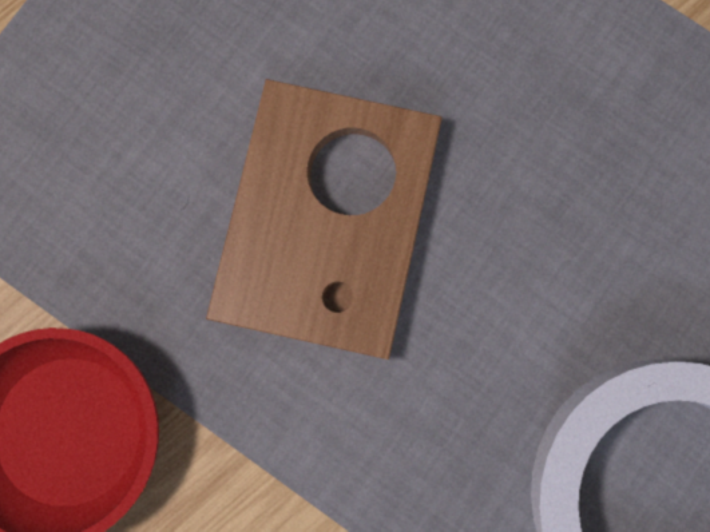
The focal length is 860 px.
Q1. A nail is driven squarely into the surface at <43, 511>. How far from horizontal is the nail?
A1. 39 deg

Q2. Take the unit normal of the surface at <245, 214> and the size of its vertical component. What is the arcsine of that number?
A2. 90 deg

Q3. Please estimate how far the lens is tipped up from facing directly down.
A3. 6 deg

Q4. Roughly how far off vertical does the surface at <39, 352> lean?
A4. 31 deg

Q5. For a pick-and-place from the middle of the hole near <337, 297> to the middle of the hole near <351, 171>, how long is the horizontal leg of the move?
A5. 2 in

